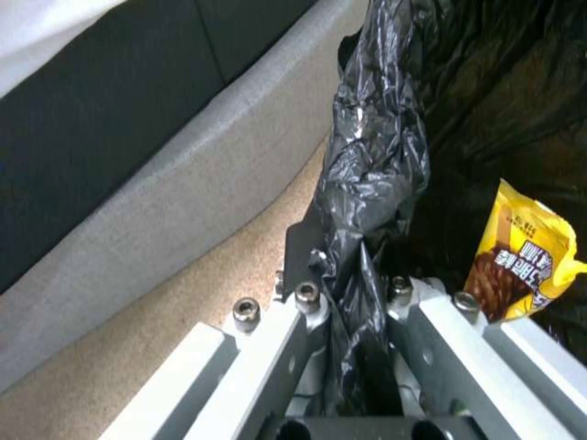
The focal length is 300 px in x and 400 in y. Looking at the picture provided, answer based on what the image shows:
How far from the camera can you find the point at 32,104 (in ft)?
0.88

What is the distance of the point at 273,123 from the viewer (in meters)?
0.45

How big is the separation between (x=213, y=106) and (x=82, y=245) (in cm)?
21.4

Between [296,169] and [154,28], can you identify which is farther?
[296,169]

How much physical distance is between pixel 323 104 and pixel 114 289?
414mm

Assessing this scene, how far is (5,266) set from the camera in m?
0.33

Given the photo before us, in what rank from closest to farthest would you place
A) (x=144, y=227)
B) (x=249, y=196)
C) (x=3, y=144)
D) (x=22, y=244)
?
(x=3, y=144)
(x=22, y=244)
(x=144, y=227)
(x=249, y=196)

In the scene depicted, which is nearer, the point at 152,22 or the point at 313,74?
the point at 152,22

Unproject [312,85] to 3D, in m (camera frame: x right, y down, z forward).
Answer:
(0.031, -0.168, 0.479)

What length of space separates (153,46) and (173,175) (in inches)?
4.60

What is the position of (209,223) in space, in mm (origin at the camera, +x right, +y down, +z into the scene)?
(-131, -1, 463)

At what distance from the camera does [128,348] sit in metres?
0.49

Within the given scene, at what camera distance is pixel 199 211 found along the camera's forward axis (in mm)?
438

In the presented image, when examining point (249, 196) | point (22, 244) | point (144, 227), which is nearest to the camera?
point (22, 244)

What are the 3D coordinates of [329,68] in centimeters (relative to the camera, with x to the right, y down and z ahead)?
(6.1, -19.7, 49.6)

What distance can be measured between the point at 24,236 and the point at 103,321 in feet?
0.72

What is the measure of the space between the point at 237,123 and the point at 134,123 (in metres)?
0.12

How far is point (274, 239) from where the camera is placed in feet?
1.65

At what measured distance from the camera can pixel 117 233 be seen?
386 millimetres

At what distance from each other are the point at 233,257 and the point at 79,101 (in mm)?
272

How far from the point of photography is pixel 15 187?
293 millimetres

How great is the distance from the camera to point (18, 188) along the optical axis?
0.29 m

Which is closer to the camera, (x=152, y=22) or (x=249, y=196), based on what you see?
(x=152, y=22)
